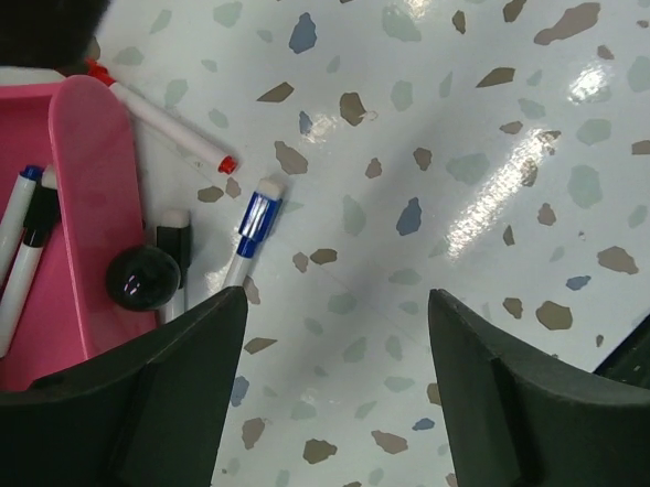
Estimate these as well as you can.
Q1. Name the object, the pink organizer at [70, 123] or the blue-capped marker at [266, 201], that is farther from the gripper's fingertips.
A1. the pink organizer

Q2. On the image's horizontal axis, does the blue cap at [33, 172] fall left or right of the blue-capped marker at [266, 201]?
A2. left

